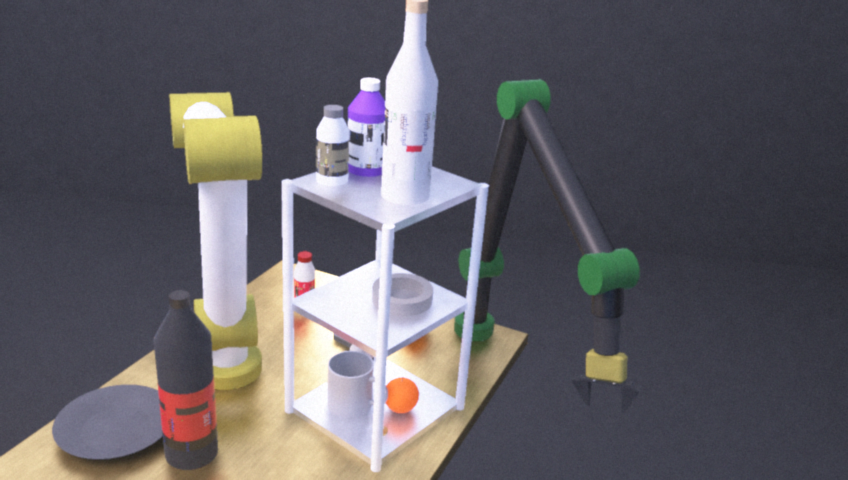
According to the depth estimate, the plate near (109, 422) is 4.6 ft from the camera.
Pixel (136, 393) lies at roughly 4.8 ft from the camera.
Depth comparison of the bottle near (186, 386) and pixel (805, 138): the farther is pixel (805, 138).
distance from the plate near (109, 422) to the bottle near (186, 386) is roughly 0.9 ft
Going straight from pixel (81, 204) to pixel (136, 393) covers 10.6 ft.
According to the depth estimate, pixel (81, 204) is 14.3 ft from the camera.
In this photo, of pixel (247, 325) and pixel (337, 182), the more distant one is pixel (247, 325).
